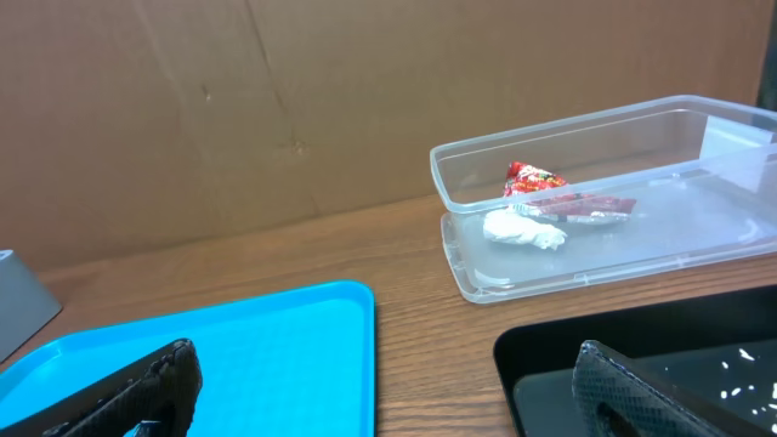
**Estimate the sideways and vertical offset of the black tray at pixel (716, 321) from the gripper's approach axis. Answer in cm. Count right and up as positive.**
(23.2, -10.9)

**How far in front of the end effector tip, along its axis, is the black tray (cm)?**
14.9

